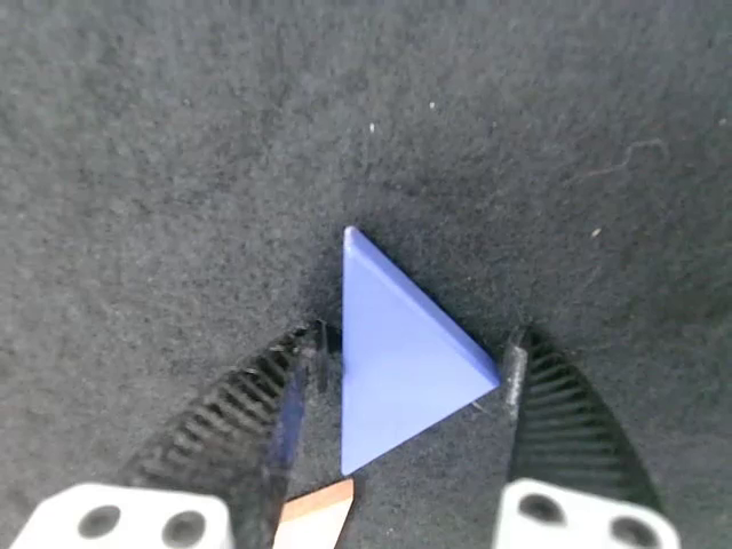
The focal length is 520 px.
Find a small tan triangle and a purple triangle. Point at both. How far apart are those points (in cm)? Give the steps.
Small tan triangle: at (311, 519), depth ≈ 14.3 cm
Purple triangle: at (415, 368), depth ≈ 11.4 cm
Offset in the image plane ≈ 5.3 cm
Depth offset = 14.3 − 11.4 = 2.9 cm
Straight-line distance = √(offset in the image plane² + depth offset²) = √(5.3² + 2.9²) = 6.0 cm
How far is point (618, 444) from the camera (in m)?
0.09
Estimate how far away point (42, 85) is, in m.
0.09
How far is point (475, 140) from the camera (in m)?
0.10
